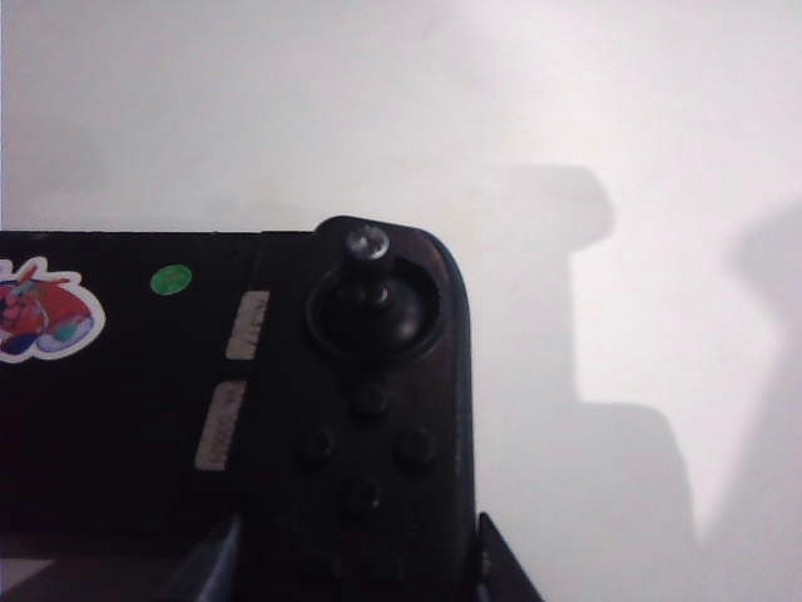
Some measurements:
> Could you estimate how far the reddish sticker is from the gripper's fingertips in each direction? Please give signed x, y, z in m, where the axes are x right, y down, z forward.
[-0.076, -0.033, 0.041]
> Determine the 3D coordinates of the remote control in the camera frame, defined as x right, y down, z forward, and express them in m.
[-0.028, 0.017, 0.111]
